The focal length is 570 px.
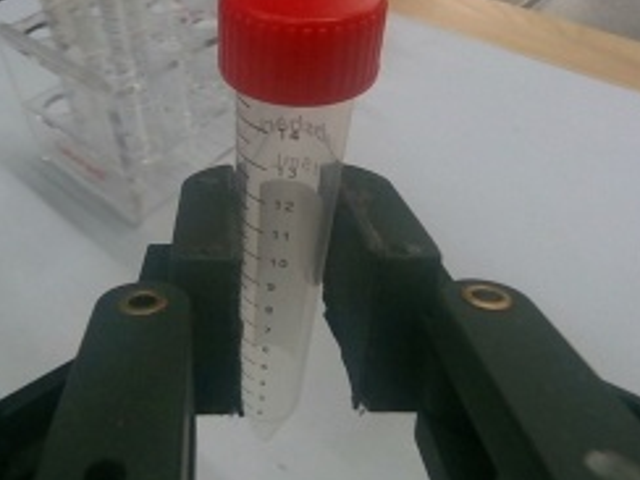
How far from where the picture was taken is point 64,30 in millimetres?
207

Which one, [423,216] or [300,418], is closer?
[300,418]

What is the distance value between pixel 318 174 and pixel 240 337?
25 mm

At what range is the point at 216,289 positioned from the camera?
0.247ft

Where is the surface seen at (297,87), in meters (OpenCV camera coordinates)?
(-0.003, -0.017, 0.065)

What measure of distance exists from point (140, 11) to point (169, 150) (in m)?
0.062

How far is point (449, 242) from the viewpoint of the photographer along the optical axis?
256 mm

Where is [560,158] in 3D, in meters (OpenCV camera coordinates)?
(0.116, -0.040, 0.297)

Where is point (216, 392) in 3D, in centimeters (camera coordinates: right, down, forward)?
(-1.5, 2.1, 8.0)

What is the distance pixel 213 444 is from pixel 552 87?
0.270m

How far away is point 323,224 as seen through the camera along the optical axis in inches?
3.38

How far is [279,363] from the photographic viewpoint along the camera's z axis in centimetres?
10.5

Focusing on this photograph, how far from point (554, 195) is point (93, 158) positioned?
211mm

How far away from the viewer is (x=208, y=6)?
0.823 feet

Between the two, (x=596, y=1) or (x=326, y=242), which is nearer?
(x=326, y=242)

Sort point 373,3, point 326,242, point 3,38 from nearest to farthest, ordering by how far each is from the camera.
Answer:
1. point 373,3
2. point 326,242
3. point 3,38

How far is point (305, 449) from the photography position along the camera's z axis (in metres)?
0.192

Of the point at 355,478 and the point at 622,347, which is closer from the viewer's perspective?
the point at 355,478

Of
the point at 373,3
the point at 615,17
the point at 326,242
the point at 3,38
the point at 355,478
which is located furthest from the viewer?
the point at 615,17

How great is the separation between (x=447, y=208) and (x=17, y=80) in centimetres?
20.6

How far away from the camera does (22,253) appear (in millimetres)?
237

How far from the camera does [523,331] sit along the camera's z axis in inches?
2.75
